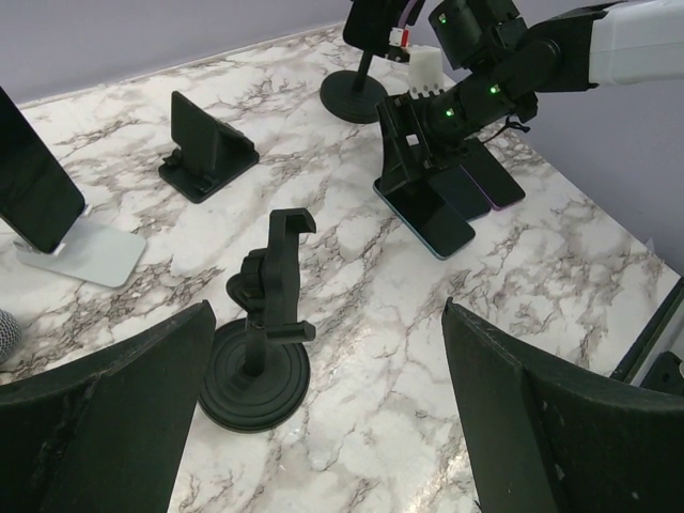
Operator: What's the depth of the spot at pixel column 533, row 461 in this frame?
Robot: The spot at pixel column 533, row 461 is at a depth of 0.080 metres.
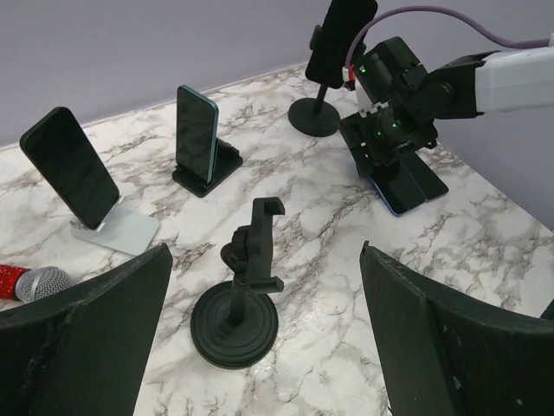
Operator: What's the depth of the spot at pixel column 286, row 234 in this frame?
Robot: The spot at pixel column 286, row 234 is at a depth of 0.540 metres.
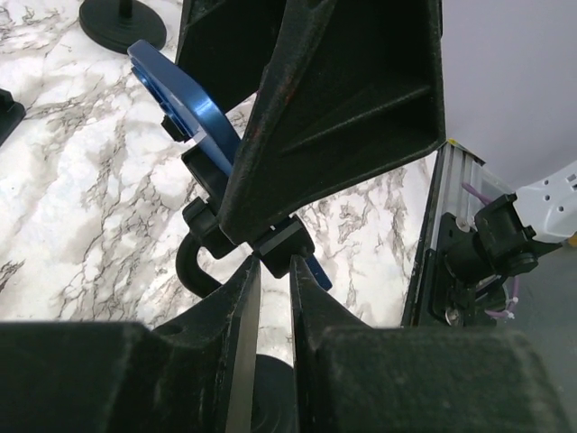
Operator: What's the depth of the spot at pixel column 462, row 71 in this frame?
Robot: The spot at pixel column 462, row 71 is at a depth of 0.618 metres.
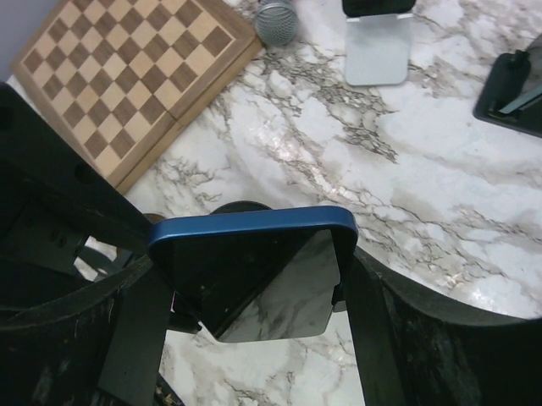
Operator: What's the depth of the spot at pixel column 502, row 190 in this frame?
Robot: The spot at pixel column 502, row 190 is at a depth of 0.329 metres.
